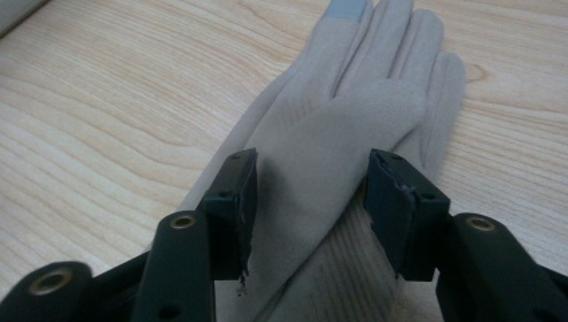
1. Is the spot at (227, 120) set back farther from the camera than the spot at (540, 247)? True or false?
true
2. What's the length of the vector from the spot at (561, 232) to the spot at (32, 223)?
20.4 cm
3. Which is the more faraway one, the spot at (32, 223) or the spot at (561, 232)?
the spot at (32, 223)
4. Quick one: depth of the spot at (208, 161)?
12.7 cm
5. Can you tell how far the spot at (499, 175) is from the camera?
11.2 cm
